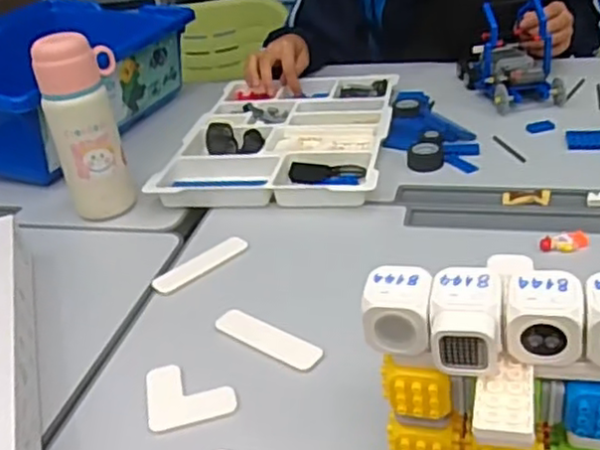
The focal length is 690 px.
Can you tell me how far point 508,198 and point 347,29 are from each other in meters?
0.604

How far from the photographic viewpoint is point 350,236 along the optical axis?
711 millimetres

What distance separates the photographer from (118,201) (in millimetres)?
812

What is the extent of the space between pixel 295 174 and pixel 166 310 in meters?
0.256

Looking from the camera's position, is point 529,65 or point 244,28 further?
point 244,28

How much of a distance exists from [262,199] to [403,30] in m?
0.589

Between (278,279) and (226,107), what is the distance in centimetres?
42.3

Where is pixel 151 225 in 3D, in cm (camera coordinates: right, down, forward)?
(-17.0, 0.0, 78.4)

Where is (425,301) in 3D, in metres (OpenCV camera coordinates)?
(0.056, 0.034, 0.306)

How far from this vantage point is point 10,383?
500 millimetres

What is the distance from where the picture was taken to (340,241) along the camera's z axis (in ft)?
2.319

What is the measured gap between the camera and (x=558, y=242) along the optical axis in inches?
25.68

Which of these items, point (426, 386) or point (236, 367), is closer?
point (426, 386)

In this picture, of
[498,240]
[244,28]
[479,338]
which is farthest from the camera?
[244,28]

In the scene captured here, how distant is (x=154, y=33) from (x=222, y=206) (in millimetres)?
426

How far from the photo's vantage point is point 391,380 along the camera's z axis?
1.086ft

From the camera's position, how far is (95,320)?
0.643m

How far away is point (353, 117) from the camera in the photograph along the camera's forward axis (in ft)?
3.008

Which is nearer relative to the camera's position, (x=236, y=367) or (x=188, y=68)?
(x=236, y=367)

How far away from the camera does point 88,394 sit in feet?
1.833

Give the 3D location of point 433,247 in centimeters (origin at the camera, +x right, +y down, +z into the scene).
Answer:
(13.2, 2.3, 68.0)

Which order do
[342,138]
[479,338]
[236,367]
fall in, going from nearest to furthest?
[479,338], [236,367], [342,138]

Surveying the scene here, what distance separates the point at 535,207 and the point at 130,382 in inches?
17.58
